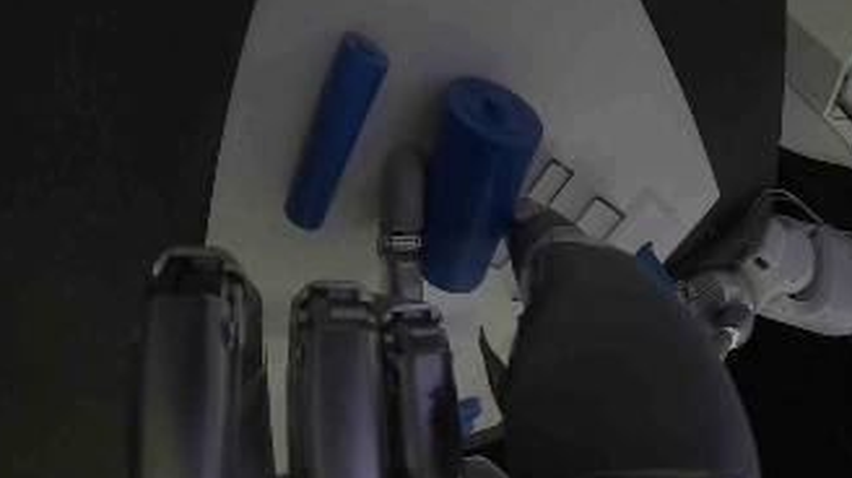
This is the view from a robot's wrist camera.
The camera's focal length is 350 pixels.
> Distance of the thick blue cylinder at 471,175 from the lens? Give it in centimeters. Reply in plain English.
The camera sees the thick blue cylinder at 471,175 at a depth of 10.7 centimeters.
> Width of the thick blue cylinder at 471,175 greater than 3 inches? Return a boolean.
False
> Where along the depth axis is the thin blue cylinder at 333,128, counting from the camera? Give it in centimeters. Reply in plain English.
The depth of the thin blue cylinder at 333,128 is 8.9 centimeters.
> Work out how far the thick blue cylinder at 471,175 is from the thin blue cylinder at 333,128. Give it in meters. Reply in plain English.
The direct distance between the thick blue cylinder at 471,175 and the thin blue cylinder at 333,128 works out to 0.042 meters.
